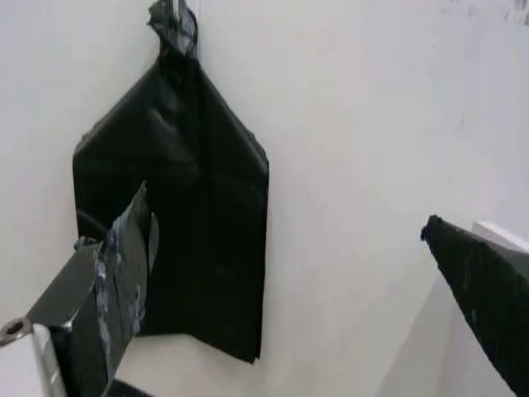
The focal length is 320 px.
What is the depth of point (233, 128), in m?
0.467
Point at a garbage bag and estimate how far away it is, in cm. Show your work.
Position in the image: (173, 134)
Endpoints: (73, 171), (268, 179)
Size in pixels = sqrt((268 - 73)^2 + (179 - 171)^2) = 195 px
Actual size ≈ 29.3 cm
Distance = focal length * actual size / size in pixels = 320 * 29.3 / 195 = 48.1 cm
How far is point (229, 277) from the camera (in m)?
0.514
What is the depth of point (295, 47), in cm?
48.1
